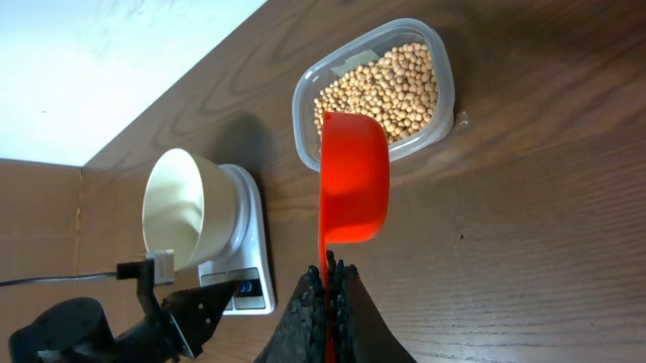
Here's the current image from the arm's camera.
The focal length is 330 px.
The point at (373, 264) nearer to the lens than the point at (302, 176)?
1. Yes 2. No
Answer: 1
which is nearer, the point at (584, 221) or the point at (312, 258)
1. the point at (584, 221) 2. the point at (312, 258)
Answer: 1
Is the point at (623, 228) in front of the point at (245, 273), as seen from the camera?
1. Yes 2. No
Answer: 1
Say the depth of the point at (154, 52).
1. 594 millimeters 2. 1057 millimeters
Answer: 1
